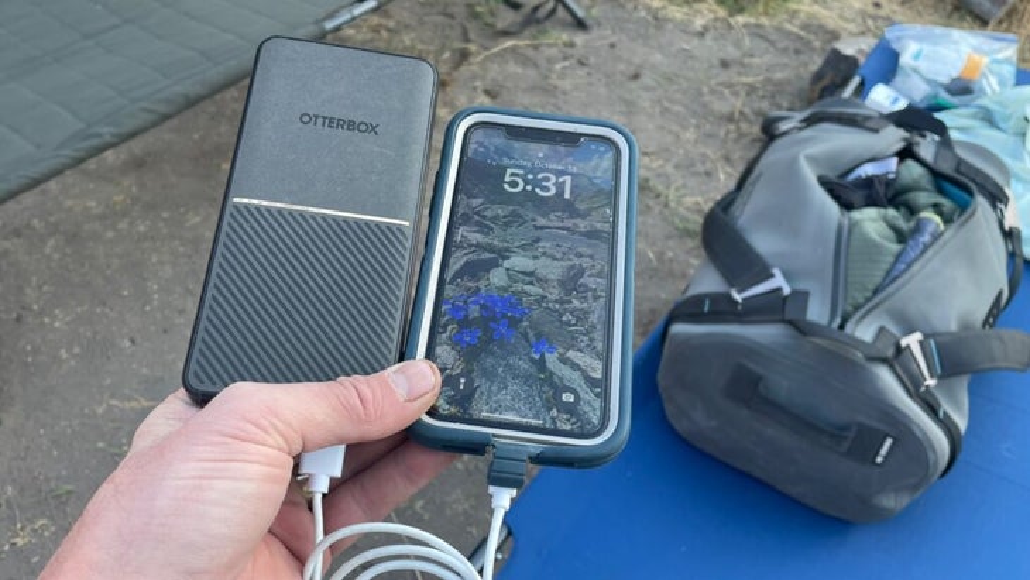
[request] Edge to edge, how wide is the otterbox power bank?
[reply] It's about 8.5 centimetres across.
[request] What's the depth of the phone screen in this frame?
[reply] It's 54.3 centimetres away.
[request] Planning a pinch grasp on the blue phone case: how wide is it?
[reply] Close to 9.2 centimetres.
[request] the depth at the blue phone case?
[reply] 52.1 centimetres or so.
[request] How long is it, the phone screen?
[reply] I'd guess 13.7 centimetres.
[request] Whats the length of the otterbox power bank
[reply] Roughly 15.0 centimetres.
